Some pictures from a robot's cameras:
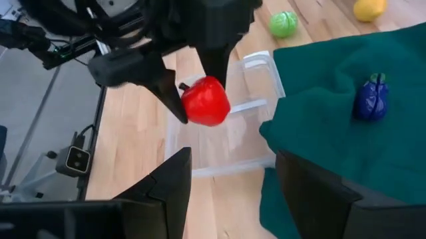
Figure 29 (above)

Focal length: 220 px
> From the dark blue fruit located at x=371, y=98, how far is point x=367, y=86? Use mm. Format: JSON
{"result_mm": 26}
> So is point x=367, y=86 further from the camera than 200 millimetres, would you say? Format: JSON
{"result": true}
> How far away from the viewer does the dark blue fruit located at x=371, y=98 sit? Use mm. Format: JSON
{"result_mm": 269}
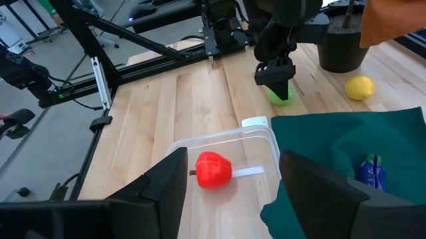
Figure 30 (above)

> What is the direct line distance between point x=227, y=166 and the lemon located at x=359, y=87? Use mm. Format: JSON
{"result_mm": 275}
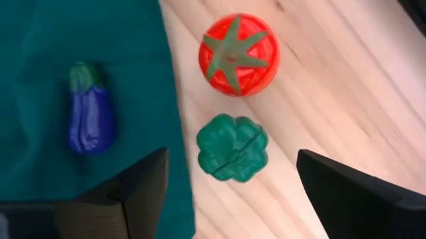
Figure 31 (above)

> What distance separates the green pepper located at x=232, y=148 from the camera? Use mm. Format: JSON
{"result_mm": 138}
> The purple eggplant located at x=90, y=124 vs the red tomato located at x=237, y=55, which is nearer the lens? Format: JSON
{"result": "red tomato"}
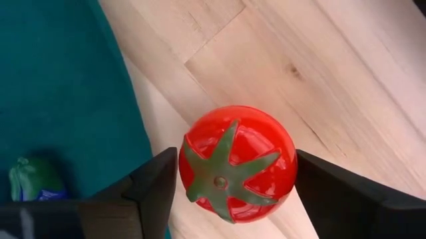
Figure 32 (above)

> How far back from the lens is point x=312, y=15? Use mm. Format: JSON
{"result_mm": 120}
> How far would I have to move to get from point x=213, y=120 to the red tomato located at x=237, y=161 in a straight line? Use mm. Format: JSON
{"result_mm": 20}
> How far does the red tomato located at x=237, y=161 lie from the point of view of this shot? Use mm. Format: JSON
{"result_mm": 83}
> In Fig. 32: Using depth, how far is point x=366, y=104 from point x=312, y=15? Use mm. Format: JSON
{"result_mm": 60}
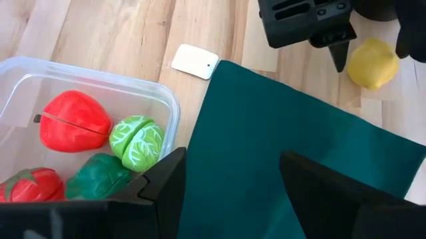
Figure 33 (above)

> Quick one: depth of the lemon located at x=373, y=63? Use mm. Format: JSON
{"result_mm": 219}
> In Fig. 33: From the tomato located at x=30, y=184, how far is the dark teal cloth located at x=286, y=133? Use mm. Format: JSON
{"result_mm": 241}
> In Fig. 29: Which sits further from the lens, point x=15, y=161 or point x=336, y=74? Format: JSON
{"result": "point x=15, y=161"}
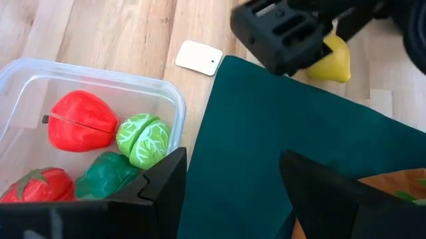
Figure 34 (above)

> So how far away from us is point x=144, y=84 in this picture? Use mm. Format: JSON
{"result_mm": 178}
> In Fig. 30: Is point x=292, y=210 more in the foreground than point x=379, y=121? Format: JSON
{"result": true}
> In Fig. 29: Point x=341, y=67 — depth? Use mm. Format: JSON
{"result_mm": 311}
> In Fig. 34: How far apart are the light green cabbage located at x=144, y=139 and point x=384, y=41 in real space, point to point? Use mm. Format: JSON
{"result_mm": 290}
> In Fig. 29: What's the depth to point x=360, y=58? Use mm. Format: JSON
{"result_mm": 312}
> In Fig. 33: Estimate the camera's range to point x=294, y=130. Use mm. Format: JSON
{"result_mm": 231}
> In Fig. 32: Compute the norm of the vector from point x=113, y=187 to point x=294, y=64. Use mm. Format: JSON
{"result_mm": 111}
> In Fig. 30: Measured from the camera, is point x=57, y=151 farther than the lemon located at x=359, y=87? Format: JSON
{"result": true}
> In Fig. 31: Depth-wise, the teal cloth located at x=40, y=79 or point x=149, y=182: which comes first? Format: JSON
{"result": "point x=149, y=182"}
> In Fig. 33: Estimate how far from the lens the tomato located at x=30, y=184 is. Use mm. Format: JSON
{"result_mm": 181}
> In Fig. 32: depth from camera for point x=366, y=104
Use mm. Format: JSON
{"result_mm": 125}
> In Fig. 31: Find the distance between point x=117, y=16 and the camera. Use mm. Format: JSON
{"result_mm": 179}
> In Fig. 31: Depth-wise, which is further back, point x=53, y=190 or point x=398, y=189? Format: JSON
{"result": "point x=53, y=190"}
